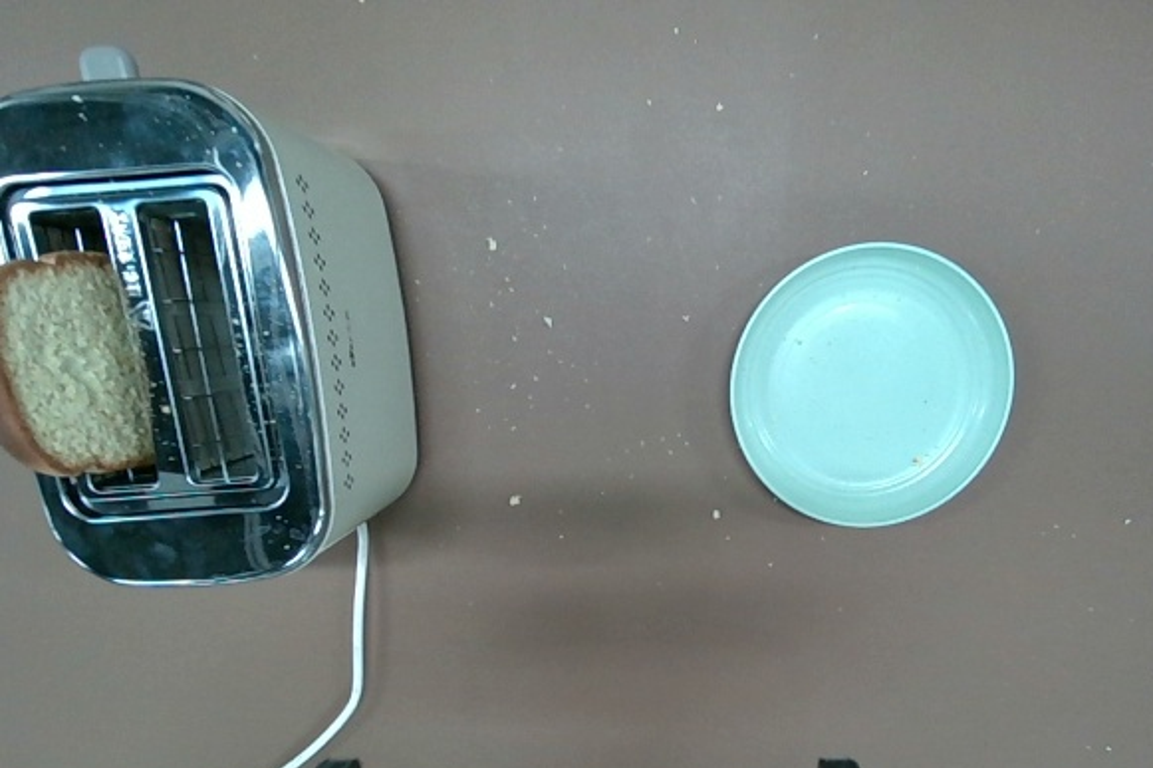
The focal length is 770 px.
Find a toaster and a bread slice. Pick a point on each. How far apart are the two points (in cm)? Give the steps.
Toaster: pixel (245, 239), depth ≈ 36.6 cm
Bread slice: pixel (72, 362), depth ≈ 36.3 cm
Gap in the image plane ≈ 10.0 cm
Depth gap = 36.6 − 36.3 = 0.3 cm
Total distance = √(gap in the image plane² + depth gap²) = √(10.0² + 0.3²) = 10.0 cm
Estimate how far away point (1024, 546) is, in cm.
58.5
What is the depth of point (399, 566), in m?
0.591
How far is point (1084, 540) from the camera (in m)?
0.584
